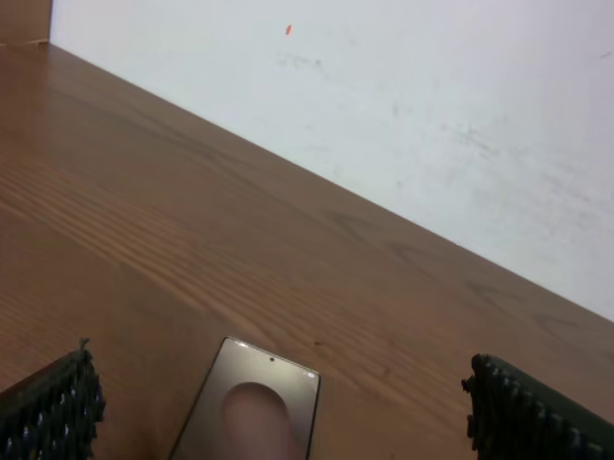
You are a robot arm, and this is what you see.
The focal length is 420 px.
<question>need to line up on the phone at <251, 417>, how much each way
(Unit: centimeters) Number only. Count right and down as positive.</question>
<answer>-2.8, 15.3</answer>
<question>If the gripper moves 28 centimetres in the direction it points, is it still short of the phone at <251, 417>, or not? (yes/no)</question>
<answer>No.</answer>
